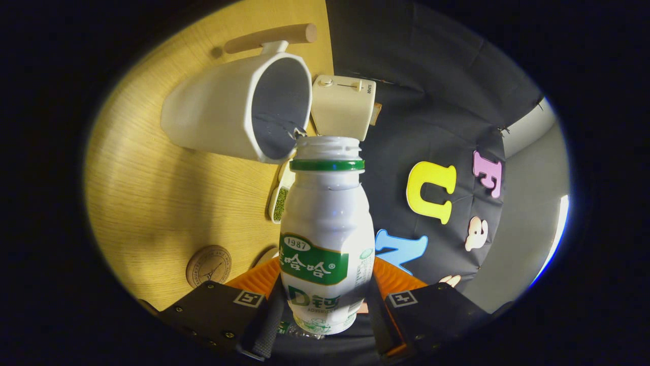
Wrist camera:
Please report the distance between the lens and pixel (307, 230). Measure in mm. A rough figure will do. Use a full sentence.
The range from the camera to pixel (307, 230) is 74 mm.
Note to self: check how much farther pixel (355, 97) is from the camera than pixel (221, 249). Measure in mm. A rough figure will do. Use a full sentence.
Seen from the camera, pixel (355, 97) lies further off than pixel (221, 249) by about 120 mm.
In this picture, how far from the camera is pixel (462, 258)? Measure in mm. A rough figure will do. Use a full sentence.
The depth at pixel (462, 258) is 698 mm.
